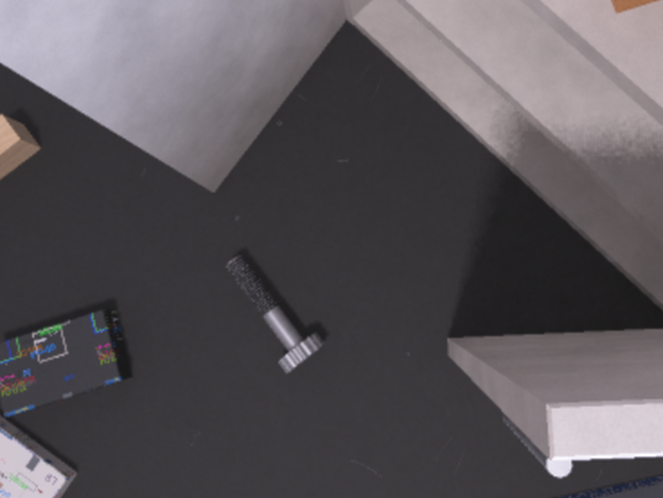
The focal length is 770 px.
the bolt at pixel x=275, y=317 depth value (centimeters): 62.3
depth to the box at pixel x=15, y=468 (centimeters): 64.0
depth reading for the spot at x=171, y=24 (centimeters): 40.8
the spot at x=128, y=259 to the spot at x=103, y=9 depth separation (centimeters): 31.8
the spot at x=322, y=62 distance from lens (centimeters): 66.4
